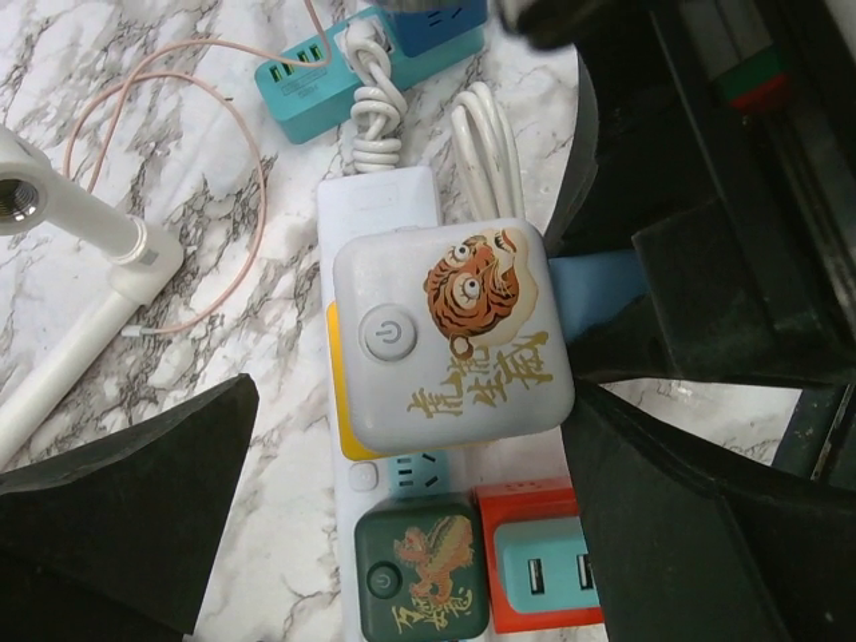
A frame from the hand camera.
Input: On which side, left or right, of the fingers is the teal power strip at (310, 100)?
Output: left
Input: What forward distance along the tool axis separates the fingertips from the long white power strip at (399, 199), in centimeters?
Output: 18.7 centimeters
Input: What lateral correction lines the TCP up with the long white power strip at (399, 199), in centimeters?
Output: 1.4 centimeters left
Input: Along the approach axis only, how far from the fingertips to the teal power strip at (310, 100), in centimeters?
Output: 26.2 centimeters
